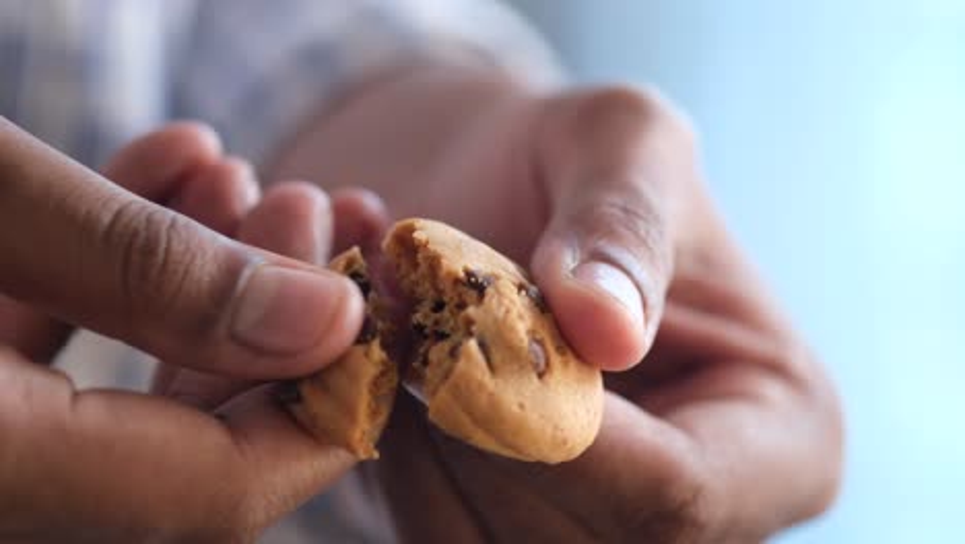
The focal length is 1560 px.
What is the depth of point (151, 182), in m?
0.27
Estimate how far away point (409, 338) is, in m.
0.21
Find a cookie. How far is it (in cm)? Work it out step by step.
Position in the image: (489, 349)
Opposite edges: (401, 223), (568, 458)
Apparent span = sqrt((568 - 401)**2 + (458 - 223)**2) = 288 px
True span ~ 3.7 cm
Depth = focal length * true span / apparent span = 1560 * 3.7 / 288 = 20.0 cm
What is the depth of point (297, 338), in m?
0.20
